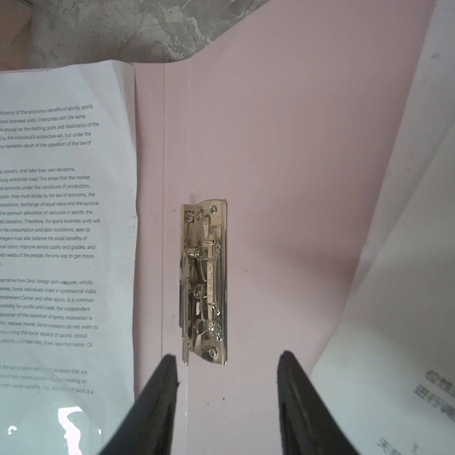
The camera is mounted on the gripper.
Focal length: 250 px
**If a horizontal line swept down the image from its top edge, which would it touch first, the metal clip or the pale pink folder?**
the pale pink folder

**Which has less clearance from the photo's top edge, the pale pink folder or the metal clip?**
the pale pink folder

